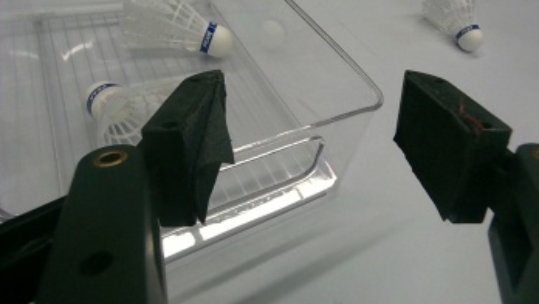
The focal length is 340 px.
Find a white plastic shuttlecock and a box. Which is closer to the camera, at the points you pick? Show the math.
White plastic shuttlecock: pixel (449, 2), depth ≈ 37.5 cm
Box: pixel (304, 96), depth ≈ 24.3 cm
Depths: 24.3 < 37.5
Closer: box
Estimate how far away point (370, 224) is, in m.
0.206
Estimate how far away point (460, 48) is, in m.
0.382
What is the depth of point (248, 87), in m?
0.272
